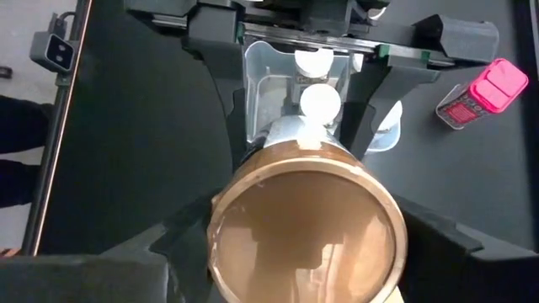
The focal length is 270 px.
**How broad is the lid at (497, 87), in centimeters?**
Roughly 6.5cm.

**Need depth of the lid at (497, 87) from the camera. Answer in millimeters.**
Roughly 329mm.

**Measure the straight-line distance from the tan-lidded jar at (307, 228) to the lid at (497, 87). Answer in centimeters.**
Roughly 38.0cm.

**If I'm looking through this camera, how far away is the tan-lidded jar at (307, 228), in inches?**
Roughly 3.0in.

